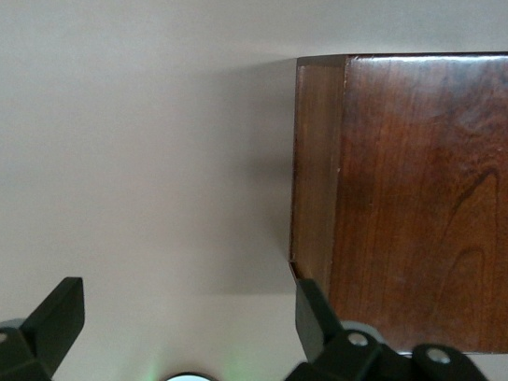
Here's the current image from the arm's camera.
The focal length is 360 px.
The box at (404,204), left or right of the fingertips, and how much?
212 mm to the right
What's the approach distance from the fingertips to the box?
213 mm
